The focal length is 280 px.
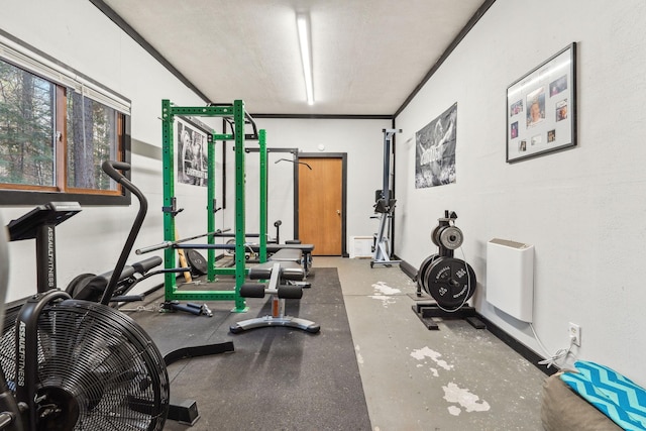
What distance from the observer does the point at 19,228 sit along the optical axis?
42.3 inches

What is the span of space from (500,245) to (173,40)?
3857 mm

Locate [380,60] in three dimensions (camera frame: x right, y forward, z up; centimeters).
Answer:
(71, 347, 194)

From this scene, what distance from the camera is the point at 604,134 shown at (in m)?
1.44

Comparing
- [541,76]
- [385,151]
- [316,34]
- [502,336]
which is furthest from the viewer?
[385,151]

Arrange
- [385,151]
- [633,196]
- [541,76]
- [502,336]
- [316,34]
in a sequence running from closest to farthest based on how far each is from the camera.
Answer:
[633,196] < [541,76] < [502,336] < [316,34] < [385,151]

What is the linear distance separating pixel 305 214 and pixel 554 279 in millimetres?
4532

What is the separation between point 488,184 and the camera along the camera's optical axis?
2439 millimetres

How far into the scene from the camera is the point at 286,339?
7.26ft

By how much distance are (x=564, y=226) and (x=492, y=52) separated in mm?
1627

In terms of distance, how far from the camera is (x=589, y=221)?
4.95 ft

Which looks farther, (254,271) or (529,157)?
(254,271)

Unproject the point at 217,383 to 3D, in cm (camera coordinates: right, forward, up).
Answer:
(-63, 166, -100)

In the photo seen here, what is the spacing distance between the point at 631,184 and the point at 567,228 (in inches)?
15.7

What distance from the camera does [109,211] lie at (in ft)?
8.65

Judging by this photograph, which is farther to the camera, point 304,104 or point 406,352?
point 304,104

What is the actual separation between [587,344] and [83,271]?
3.56m

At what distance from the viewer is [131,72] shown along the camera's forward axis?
116 inches

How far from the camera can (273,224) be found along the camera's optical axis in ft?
18.8

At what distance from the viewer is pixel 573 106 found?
159 centimetres

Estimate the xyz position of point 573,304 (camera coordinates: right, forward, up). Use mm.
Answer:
(1438, 1596, -509)

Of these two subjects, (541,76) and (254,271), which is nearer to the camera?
(541,76)

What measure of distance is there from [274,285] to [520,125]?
2.19 m
